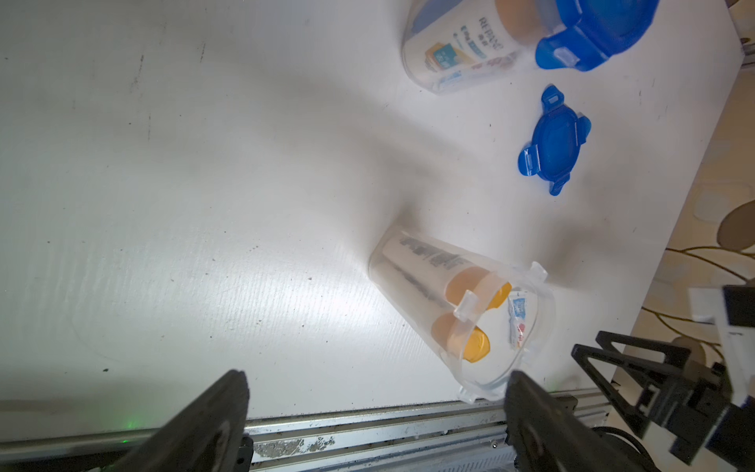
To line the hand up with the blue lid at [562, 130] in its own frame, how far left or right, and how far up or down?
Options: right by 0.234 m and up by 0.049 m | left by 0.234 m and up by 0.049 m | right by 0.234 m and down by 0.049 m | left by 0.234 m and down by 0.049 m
right by 0.234 m and up by 0.049 m
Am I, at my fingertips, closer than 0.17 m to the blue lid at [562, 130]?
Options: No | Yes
No
